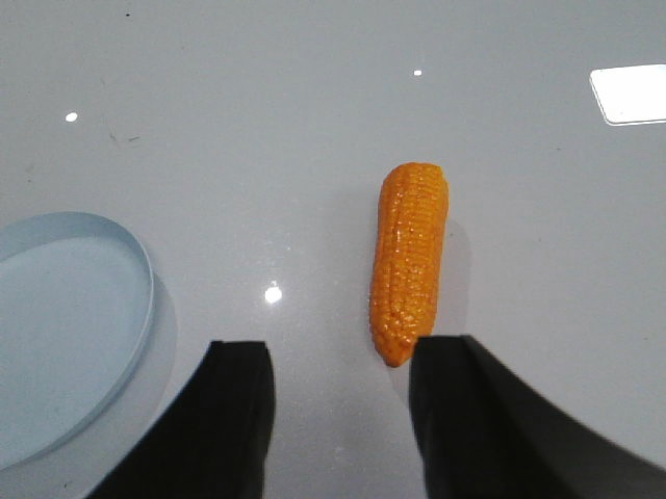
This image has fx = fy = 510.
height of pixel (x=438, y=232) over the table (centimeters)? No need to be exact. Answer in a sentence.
Its height is 4 centimetres.
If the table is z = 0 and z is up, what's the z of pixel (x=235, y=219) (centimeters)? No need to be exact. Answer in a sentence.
It's 0 centimetres up.
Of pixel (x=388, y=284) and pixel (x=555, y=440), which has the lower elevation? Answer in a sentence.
Pixel (x=388, y=284) is lower.
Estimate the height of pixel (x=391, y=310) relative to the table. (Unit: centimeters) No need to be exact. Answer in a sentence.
It's 4 centimetres up.
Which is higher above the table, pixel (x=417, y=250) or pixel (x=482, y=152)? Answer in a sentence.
It's pixel (x=417, y=250).
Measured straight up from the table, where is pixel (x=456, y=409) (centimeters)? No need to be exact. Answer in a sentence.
Its height is 20 centimetres.
